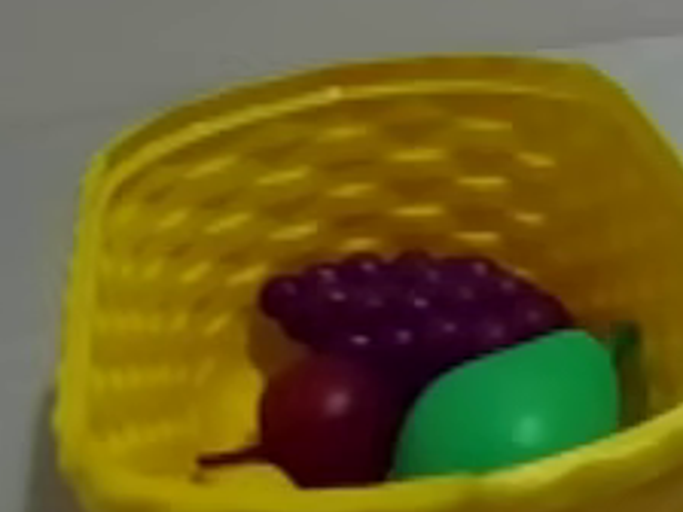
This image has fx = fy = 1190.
Where in the image do you see a small red fruit, and how far from the camera (in centimetres)?
Answer: (x=330, y=416), 38 cm
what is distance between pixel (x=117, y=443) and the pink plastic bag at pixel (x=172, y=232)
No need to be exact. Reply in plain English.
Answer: I don't see any pink plastic bag in this image.
What distance separates the yellow basket at pixel (x=141, y=248) from pixel (x=425, y=230)? No need to be exact. Reply in plain English.
Answer: It's about 11 cm.
Work out how far pixel (x=388, y=233) is from the camera's viewpoint. No need to be exact. Reply in plain English.
Answer: It's about 46 cm away.
Which sits closer to the camera, the green pear at pixel (x=510, y=406) or pixel (x=266, y=32), in this frame? Reply in plain English.
Answer: The green pear at pixel (x=510, y=406) is closer to the camera.
